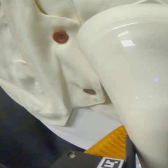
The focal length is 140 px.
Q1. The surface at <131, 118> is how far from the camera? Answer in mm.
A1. about 103 mm

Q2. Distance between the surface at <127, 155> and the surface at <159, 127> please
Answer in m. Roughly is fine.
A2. about 0.04 m

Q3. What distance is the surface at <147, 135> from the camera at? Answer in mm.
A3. about 93 mm

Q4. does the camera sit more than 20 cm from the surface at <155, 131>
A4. no

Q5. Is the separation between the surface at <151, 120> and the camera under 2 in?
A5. no

